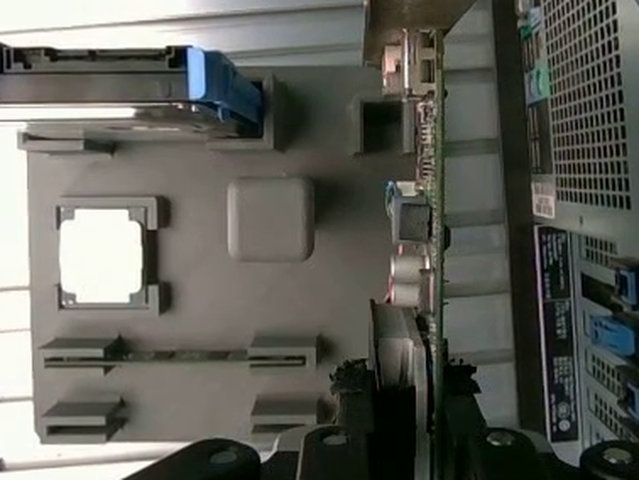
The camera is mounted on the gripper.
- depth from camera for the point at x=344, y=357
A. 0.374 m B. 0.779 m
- A
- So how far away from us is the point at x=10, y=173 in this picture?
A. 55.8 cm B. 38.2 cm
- B
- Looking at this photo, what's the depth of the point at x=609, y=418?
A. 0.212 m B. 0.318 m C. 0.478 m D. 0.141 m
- B
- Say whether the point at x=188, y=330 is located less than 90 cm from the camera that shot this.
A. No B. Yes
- B
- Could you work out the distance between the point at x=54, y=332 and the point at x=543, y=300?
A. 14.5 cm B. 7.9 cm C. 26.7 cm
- C
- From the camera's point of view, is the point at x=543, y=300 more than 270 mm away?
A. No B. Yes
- B
